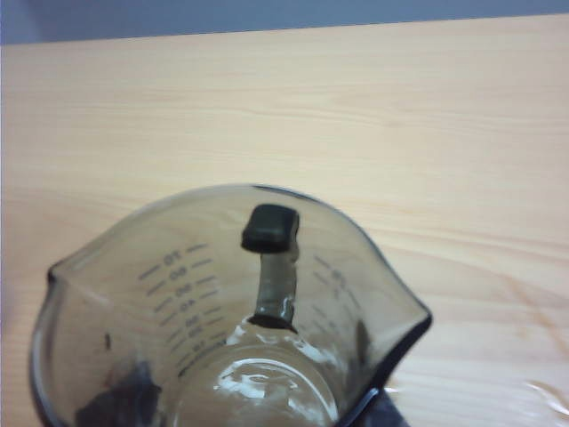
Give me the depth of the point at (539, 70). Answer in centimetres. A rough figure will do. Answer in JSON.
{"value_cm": 34}
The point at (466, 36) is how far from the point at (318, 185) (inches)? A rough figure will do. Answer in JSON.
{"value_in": 11}
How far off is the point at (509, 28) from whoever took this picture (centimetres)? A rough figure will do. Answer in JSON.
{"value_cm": 42}
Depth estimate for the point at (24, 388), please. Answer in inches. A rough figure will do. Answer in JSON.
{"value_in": 7}
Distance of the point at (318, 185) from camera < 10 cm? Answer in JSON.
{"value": false}
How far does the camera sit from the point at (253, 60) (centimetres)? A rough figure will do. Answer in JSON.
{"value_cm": 45}
